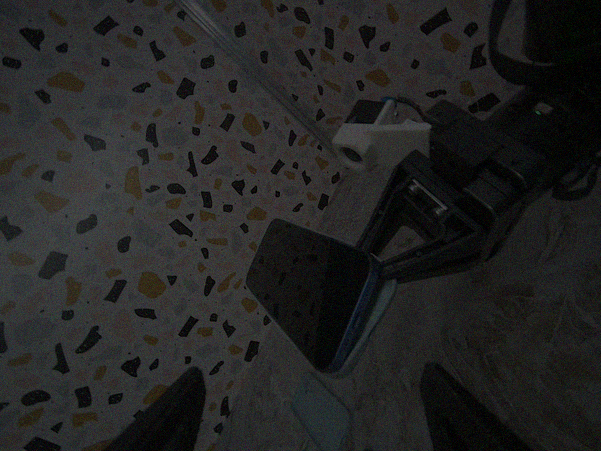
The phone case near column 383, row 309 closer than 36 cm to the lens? yep
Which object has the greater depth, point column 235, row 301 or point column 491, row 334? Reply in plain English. I think point column 235, row 301.
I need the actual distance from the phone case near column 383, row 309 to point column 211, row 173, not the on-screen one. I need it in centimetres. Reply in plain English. 66.3 cm
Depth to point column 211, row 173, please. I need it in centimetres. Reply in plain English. Around 71.6 cm.
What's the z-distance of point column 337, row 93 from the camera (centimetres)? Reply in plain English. Point column 337, row 93 sits about 71.3 cm away.
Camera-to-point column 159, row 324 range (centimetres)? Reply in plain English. 64.2 cm or so.
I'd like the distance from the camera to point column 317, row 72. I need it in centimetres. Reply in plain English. Somewhere near 69.2 cm.
